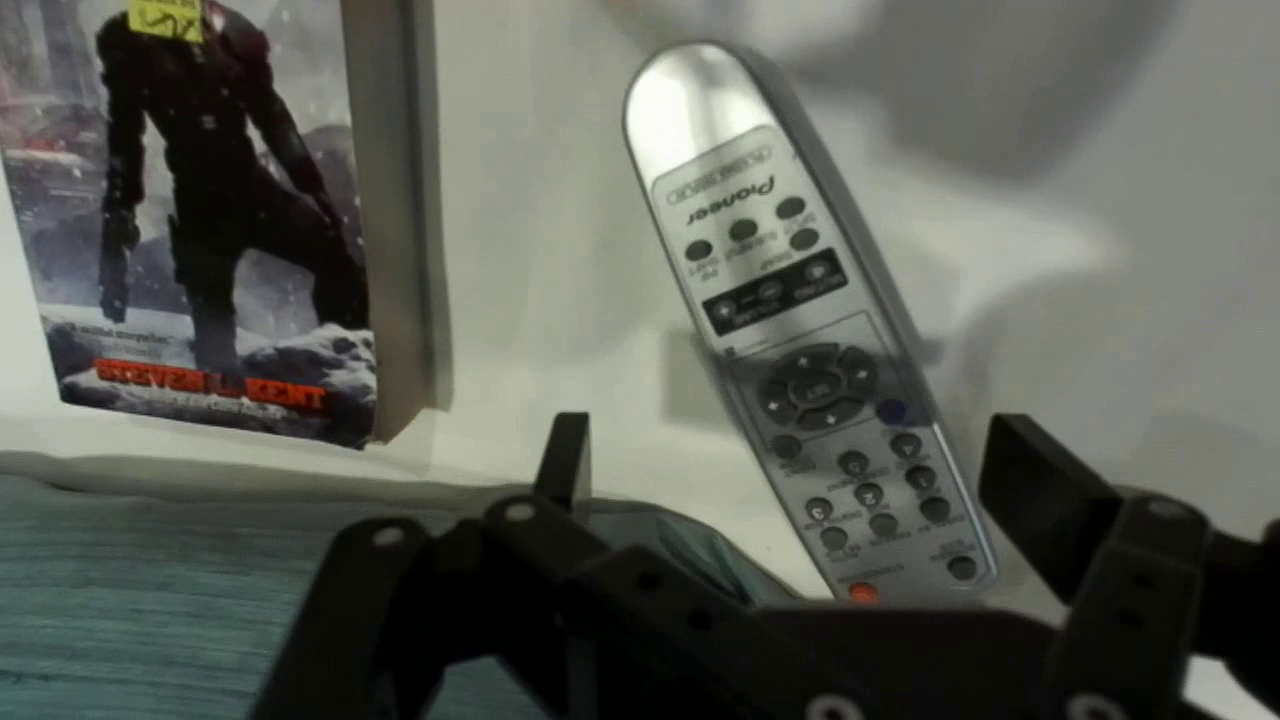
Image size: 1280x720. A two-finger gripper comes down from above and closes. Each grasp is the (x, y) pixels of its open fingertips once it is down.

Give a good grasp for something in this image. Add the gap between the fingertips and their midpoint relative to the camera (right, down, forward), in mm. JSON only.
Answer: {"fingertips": [[691, 395], [937, 295]], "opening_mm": 70, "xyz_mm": [43, -4, 196]}

